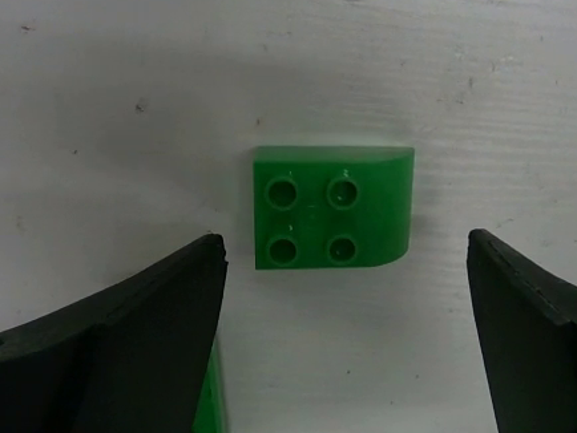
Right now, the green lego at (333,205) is 0.015 m from the gripper tips.
